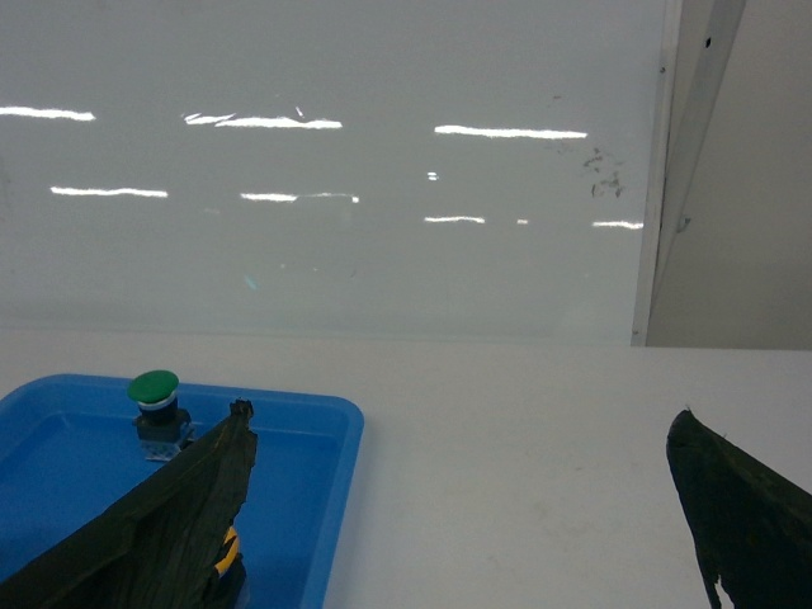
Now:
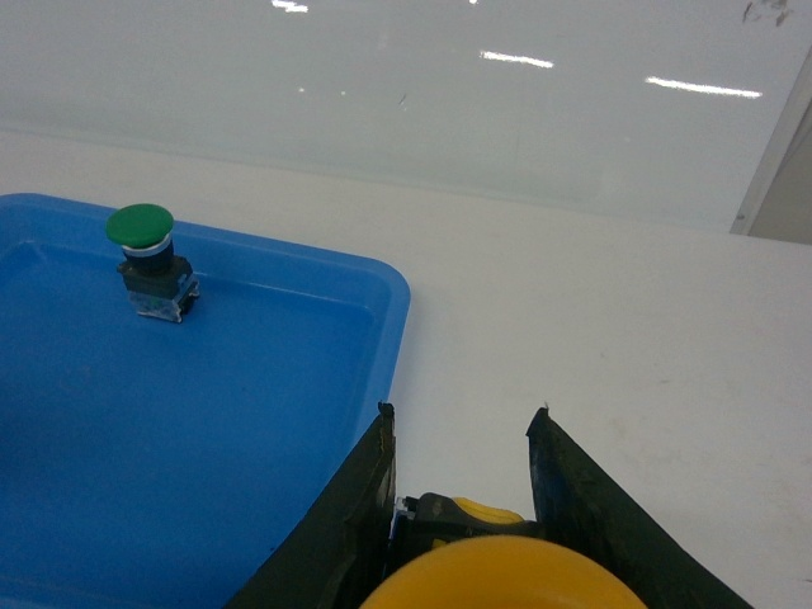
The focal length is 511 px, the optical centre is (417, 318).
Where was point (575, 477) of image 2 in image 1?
on the gripper
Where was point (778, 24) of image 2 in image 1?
[617, 196]
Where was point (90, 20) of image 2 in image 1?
[112, 242]
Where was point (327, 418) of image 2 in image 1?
[301, 526]
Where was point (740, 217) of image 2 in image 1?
[635, 333]
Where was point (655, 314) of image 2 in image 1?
[569, 416]
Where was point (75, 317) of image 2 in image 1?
[94, 468]
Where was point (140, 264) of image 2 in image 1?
[151, 416]
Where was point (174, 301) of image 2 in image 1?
[176, 444]
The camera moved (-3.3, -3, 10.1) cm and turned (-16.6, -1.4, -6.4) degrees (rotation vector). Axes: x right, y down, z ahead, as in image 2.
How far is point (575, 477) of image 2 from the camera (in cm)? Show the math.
Same point in image 1: it moves with the camera, so can't triangulate
Depth ≈ 7.9 cm
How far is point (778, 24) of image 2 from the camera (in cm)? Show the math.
Same point in image 1: (617, 196)
Lens distortion: small
Corrected for the turn = (617, 196) rotated by (16.6, 1.4, 6.4) degrees = (679, 49)
Disparity in x = 679 - 778 = -99 px
Pixels from centre = 679 - 417 = 262 px
Depth = (focal length × move right - pixels from centre × move ahead) / disparity = (511 × (-3.3) - 262 × 10.1) / (-99) = (-1686.3 - 2646.2) / (-99) = -4332.5 / (-99) = 43.8 cm
